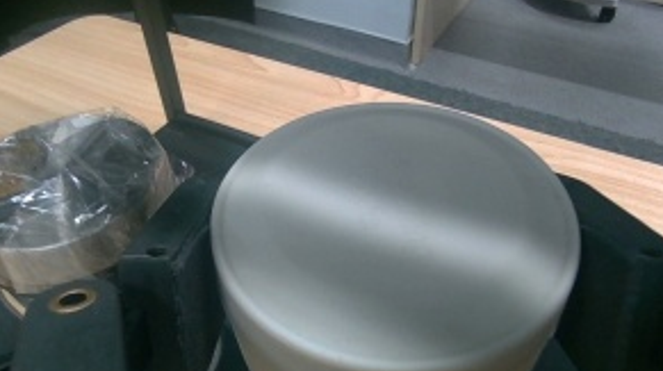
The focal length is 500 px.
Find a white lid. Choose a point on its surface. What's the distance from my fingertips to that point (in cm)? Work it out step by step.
Where the fingertips would meet: pixel (373, 197), depth ≈ 11.2 cm
White lid: pixel (397, 233), depth ≈ 7.6 cm
Forward = object depth - fingertip depth = 7.6 - 11.2 = -3.6 cm
Right of the fingertips ≈ 0.1 cm
Down from the fingertips ≈ 0.3 cm
Total distance = sqrt(forward^2 + right^2 + down^2) = sqrt((-3.6)^2 + 0.1^2 + 0.3^2) = 3.6 cm
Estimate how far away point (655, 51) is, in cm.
177.3
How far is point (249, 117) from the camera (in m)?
0.382
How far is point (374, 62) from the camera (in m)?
1.701
